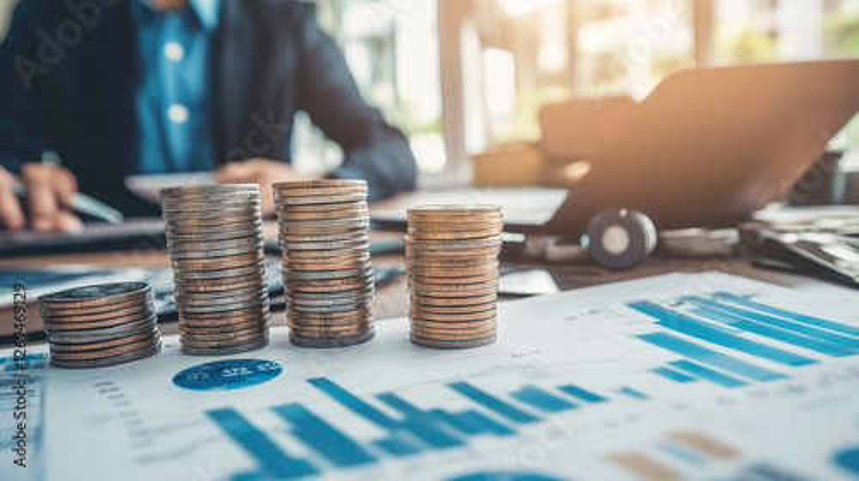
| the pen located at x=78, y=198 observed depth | 69.1 centimetres |
